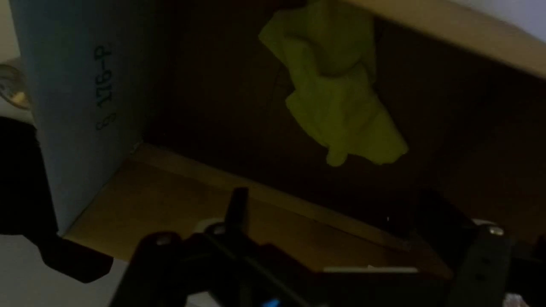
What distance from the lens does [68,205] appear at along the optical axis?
37.5cm

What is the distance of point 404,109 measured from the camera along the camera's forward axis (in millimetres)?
476

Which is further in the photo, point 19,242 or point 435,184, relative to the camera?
point 19,242

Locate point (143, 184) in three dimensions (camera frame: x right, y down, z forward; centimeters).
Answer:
(-19.0, 4.3, 45.7)

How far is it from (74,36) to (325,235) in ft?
1.26

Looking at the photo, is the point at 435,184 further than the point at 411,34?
Yes

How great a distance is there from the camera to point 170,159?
49.3 cm

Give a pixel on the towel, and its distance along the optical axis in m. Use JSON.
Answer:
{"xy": [341, 102], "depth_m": 0.449}

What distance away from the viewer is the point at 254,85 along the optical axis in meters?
0.51

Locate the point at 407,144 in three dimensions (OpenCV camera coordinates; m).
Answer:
(0.214, -0.017, 0.503)

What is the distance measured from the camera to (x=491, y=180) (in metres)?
0.38

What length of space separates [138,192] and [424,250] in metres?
0.42

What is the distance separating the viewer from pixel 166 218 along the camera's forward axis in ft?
1.41

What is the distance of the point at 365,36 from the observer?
41.9 centimetres

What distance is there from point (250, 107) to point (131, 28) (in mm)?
218

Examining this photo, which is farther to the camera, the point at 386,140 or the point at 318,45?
the point at 386,140

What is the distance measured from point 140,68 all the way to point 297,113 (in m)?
0.23

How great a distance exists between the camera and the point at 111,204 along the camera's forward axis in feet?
1.40
